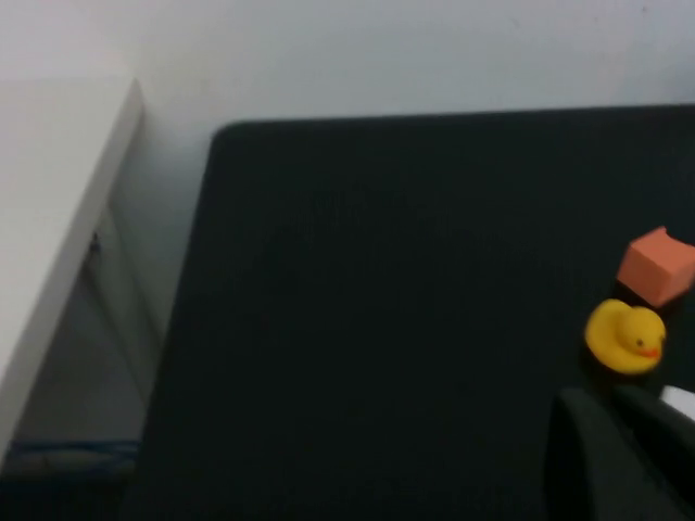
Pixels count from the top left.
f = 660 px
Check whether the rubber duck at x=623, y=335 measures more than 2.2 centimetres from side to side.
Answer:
Yes.
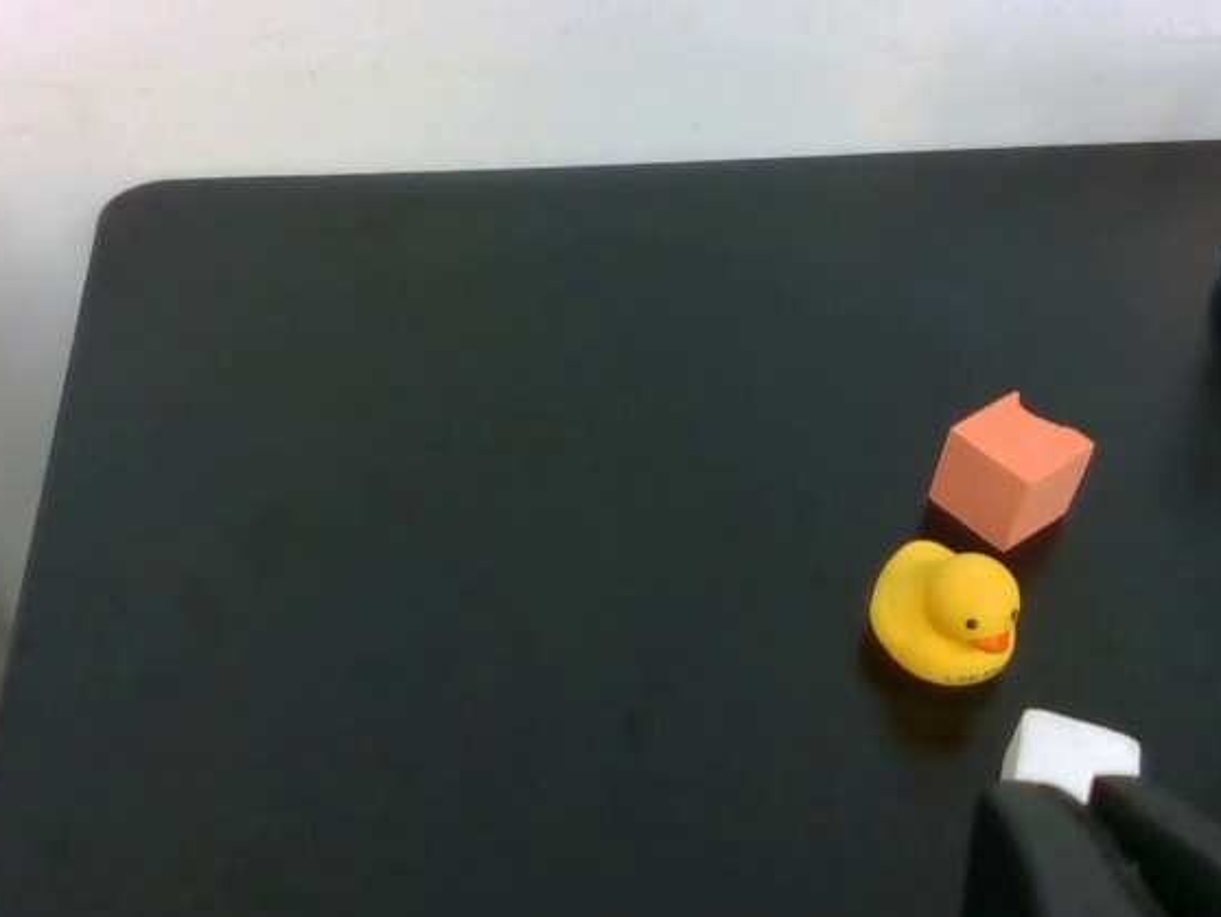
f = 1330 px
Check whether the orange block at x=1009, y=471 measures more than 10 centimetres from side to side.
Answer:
No.
